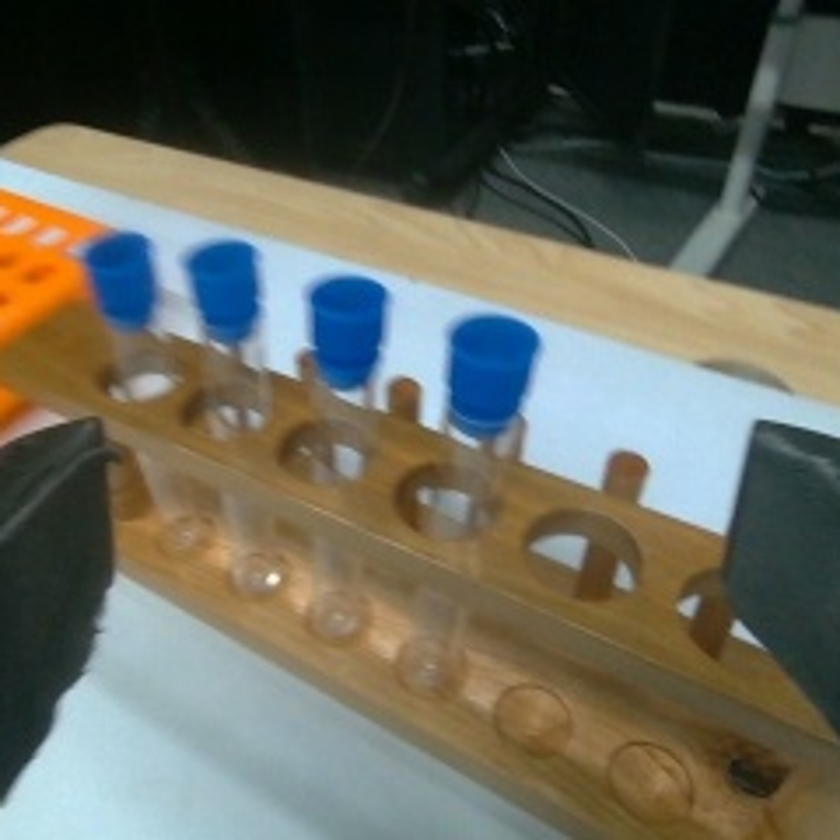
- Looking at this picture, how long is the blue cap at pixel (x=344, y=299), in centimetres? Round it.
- That's around 2 centimetres.
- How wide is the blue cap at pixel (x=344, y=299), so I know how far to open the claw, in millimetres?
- I'd estimate 14 millimetres.
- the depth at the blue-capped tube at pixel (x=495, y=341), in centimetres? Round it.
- 14 centimetres or so.
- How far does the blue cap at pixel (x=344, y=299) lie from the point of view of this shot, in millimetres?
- I'd estimate 149 millimetres.
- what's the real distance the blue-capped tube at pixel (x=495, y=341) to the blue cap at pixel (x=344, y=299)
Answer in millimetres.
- Around 31 millimetres, point to point.
